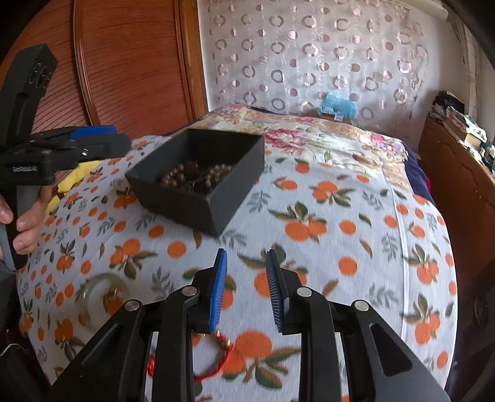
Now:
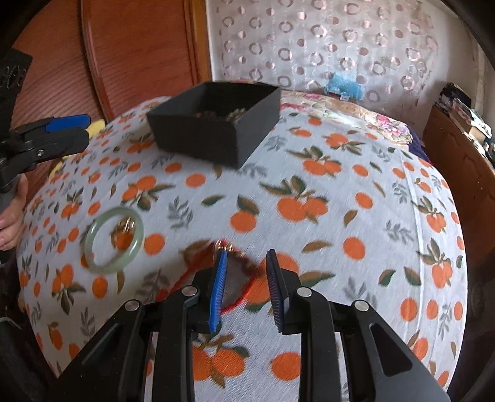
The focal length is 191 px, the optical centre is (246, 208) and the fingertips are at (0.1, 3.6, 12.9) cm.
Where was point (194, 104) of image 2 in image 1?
[176, 157]
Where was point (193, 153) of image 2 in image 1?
[174, 218]
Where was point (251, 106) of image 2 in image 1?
[231, 166]
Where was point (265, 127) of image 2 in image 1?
[247, 185]
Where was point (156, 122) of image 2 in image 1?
[136, 185]
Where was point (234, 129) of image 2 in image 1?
[208, 206]
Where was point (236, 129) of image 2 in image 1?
[210, 206]
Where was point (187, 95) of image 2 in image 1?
[168, 146]
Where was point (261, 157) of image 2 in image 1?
[242, 221]
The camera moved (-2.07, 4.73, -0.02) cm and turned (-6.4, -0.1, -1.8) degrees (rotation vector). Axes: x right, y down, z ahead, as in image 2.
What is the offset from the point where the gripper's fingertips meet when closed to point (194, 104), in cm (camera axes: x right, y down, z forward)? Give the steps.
In image 1: (176, 157)
Lens distortion: too large to triangulate
Depth by eye ≈ 25.1 cm
Right of the camera ≈ -7.9 cm
Down from the camera ≈ -15.7 cm
Offset = (right, down, depth) - fingertips = (-7.9, -15.7, 25.1) - (0.1, 3.6, 12.9) = (-8.0, -19.3, 12.2) cm
Would closing now pinch that exact spot? no
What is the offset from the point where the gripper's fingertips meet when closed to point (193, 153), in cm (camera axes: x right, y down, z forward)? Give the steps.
In image 1: (174, 218)
Lens distortion: too large to triangulate
Depth by eye ≈ 20.2 cm
Right of the camera ≈ -5.9 cm
Down from the camera ≈ -6.2 cm
Offset = (right, down, depth) - fingertips = (-5.9, -6.2, 20.2) - (0.1, 3.6, 12.9) = (-6.0, -9.8, 7.3) cm
Would closing now pinch that exact spot? no
